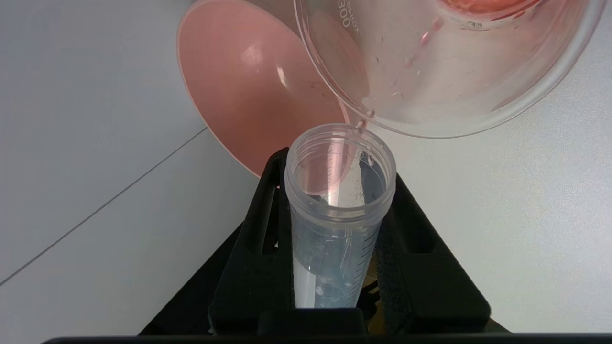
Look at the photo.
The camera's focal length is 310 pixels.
**So how far away from us is the point at (x=172, y=54) in this picture? [cm] Just the number.**
30.1

**Report the depth value at the point at (x=466, y=268). [cm] Just the number.**
31.4

**Tell me how far into the scene the point at (x=557, y=311) sits, measured from the camera. [cm] Just the number.**
27.6

**What is the depth value of the point at (x=574, y=199)? [cm] Just the number.**
20.2

**Is the distance from the camera to the point at (x=73, y=247) greater than the distance to the point at (x=248, y=37)? Write 1 for yes and 0 for no.**
1

**Estimate, in the real 3D scene, the distance from the point at (x=517, y=261) to the point at (x=574, y=199). [cm] Just the number.**
8.9

